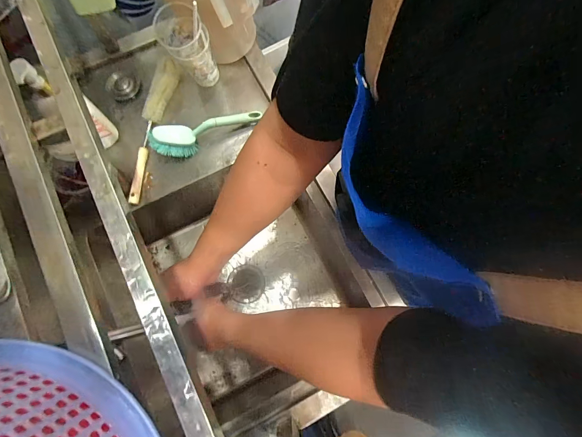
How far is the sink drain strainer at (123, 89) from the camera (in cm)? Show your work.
Edge pixels: (105, 87), (141, 87)
Actual span across the view ≈ 9.2 cm
Apparent span = 141 − 105 = 36 px
Focal length ≈ 310 px
Depth = focal length × actual span / apparent span = 310 × 9.2 / 36 = 79.2 cm
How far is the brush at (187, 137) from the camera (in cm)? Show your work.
Edge pixels: (147, 134), (262, 116)
Actual span across the view ≈ 26.9 cm
Apparent span = √((262 − 147)² + (134 − 116)²) = 116 px
Depth = focal length × actual span / apparent span = 310 × 26.9 / 116 = 71.9 cm
